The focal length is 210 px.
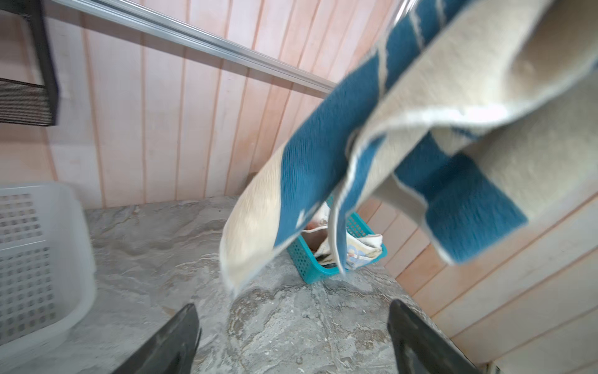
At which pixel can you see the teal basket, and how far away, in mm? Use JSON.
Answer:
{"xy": [304, 259], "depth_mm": 498}

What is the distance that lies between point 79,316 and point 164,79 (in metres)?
0.384

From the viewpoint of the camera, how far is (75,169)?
41.0 centimetres

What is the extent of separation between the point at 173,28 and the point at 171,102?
0.433ft

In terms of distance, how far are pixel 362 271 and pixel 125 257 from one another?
59.4 cm

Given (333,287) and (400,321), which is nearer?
(400,321)

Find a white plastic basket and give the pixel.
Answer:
(32, 243)

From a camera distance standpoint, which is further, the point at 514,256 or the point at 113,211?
the point at 514,256

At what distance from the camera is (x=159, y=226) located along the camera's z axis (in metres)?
0.491

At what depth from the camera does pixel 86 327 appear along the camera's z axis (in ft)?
1.040

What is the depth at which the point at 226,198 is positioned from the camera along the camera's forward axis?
64.8 cm

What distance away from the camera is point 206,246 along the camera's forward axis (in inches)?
19.60

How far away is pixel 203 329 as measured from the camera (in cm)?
37.2

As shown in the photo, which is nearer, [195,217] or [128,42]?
[128,42]

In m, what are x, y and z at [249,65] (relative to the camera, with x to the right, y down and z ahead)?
(-0.095, -0.259, 0.457)

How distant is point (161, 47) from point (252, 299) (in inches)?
19.31

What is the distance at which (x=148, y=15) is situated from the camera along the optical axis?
0.332 meters

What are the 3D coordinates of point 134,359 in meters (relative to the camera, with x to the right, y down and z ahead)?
(-0.049, 0.048, 0.065)

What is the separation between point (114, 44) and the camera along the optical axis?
0.347 meters
